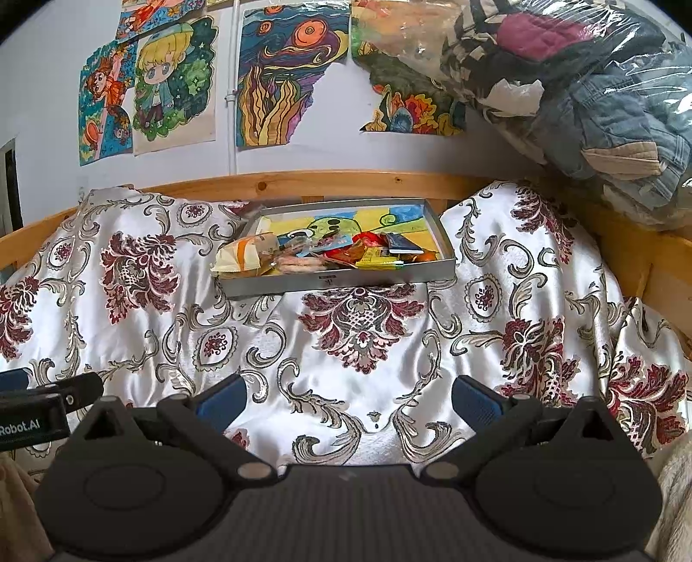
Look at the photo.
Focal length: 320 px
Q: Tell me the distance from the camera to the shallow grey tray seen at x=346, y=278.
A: Depth: 447 mm.
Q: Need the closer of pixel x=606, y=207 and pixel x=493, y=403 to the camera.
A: Pixel x=493, y=403 is nearer.
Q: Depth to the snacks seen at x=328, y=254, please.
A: Somewhere near 461 mm.
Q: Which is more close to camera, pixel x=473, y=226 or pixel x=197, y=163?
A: Pixel x=473, y=226, I think.
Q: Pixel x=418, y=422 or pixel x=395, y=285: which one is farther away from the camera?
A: Pixel x=395, y=285 is the farther one.
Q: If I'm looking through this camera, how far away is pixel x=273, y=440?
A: Approximately 285 mm.
